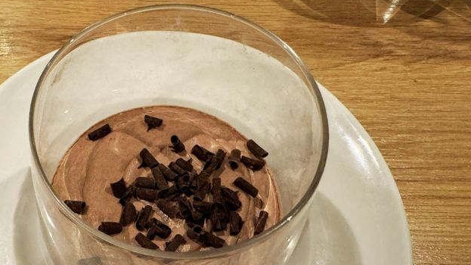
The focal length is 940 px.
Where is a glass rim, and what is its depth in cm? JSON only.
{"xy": [178, 254], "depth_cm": 25.0}
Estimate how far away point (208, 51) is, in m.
0.337
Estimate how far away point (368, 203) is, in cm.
30.5
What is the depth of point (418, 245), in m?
0.321
